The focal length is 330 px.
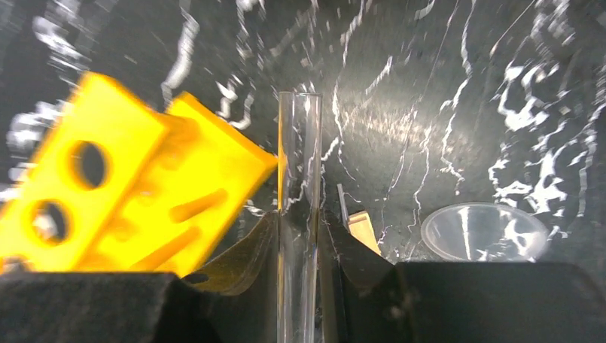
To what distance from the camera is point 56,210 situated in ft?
0.782

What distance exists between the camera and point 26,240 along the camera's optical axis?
142 mm

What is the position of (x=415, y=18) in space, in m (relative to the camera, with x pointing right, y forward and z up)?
(0.072, 0.208, 0.098)

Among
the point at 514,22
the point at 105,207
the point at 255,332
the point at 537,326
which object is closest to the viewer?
the point at 537,326

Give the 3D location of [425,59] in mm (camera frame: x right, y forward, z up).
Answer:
(79, 210, 72)

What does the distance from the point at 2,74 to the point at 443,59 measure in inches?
12.04

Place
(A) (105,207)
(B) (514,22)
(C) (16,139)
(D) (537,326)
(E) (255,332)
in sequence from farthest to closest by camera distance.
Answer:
(C) (16,139), (B) (514,22), (A) (105,207), (E) (255,332), (D) (537,326)

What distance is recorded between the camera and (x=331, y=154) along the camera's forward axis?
220mm

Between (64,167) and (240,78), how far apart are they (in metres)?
0.118

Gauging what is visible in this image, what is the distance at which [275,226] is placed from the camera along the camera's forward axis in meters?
0.131

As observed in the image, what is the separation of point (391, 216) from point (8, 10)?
301 mm

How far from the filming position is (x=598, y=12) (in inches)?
7.88

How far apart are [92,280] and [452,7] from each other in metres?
0.238

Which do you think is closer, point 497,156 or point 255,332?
point 255,332

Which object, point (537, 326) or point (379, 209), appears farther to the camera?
point (379, 209)

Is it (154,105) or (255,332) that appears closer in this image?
(255,332)

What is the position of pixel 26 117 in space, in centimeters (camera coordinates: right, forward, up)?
(-19.9, 23.3, 3.9)

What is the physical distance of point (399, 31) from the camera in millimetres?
210

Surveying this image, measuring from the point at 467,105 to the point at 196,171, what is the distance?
0.594 ft

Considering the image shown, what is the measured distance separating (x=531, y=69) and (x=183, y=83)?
0.228 m

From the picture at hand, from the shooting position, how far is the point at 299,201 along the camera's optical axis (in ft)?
0.455

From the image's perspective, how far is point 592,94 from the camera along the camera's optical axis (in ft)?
0.671

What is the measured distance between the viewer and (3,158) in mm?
238
